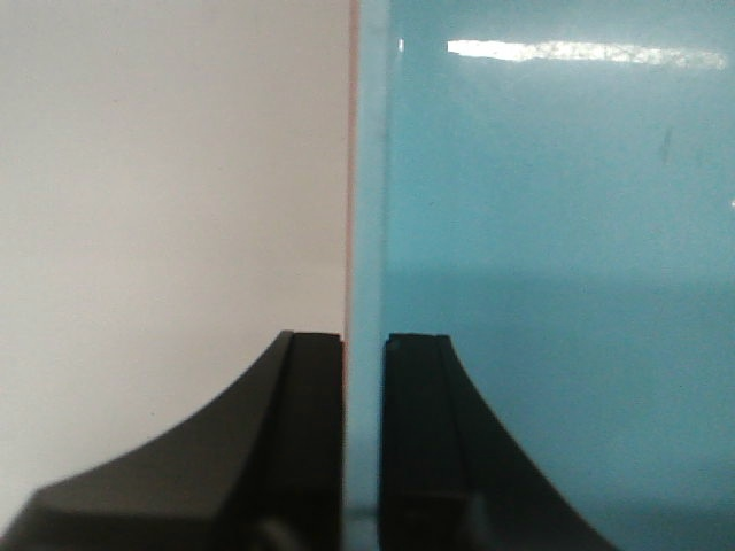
Pick the nearer of the surface at 152,447 and the blue tub seen at 551,230.
The surface at 152,447
For this image, determine the depth of the surface at 95,154. Roughly is fine.
273 mm
How far is the blue tub seen at 551,230 to the surface at 202,129? Roughly is fine.
171 mm
Compute the depth difference, the surface at 196,37 minus the surface at 683,388. Roughly is fine.
85 mm
What's the distance from my viewpoint to the surface at 202,129? Roughly is fine.
273 mm
I want to know how far the surface at 614,132 is from the camera. Roughly is fine.
179 mm
Depth reading at the surface at 208,111? Roughly is fine.
273 mm
Length of the straight line joining the surface at 152,447 and the surface at 683,388? Roughly is fine.
176 mm
